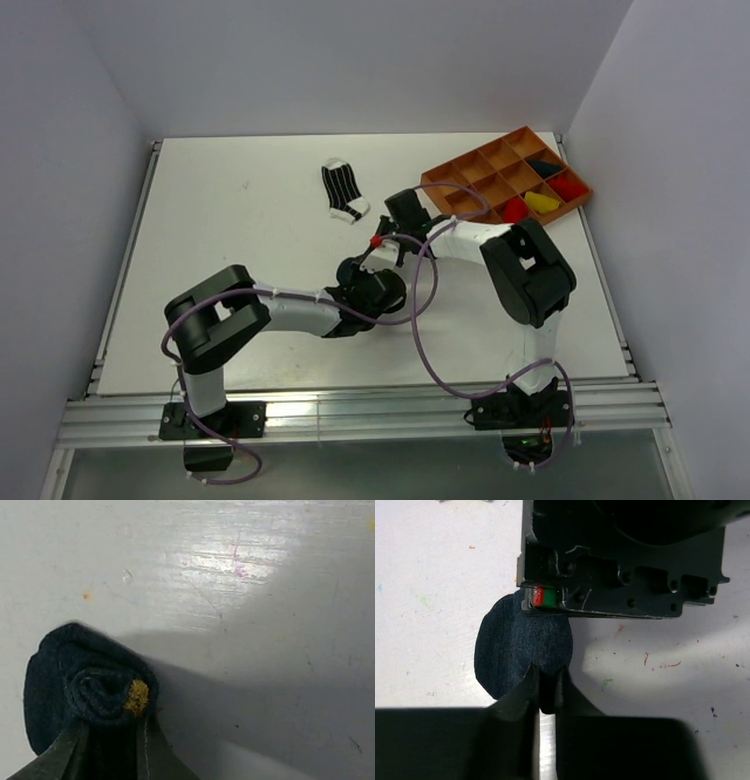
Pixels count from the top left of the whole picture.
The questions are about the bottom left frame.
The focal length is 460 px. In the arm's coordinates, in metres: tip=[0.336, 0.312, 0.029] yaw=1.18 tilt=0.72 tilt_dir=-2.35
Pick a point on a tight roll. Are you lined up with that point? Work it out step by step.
Tight roll: at (91, 690)
Where the gripper would land if lowered vertically: (146, 699)
Offset right in the image ≈ -0.009 m
Offset up in the image ≈ 0.010 m
Image right, in the arm's axes = (cos(yaw), sin(yaw)) = (cos(1.18), sin(1.18)) = (0.381, 0.925)
Image up, in the arm's axes = (-sin(yaw), cos(yaw)) = (-0.925, 0.381)
Move = offset right · image right + offset up · image up = -0.009 · (0.381, 0.925) + 0.010 · (-0.925, 0.381) = (-0.013, -0.005) m
Target = tip + move = (0.336, 0.312) + (-0.013, -0.005) = (0.323, 0.307) m
Distance to move = √((-0.013)² + (-0.005)²) = 0.014 m
Lined up (within 0.02 m)? 0.014 < 0.02, so yes
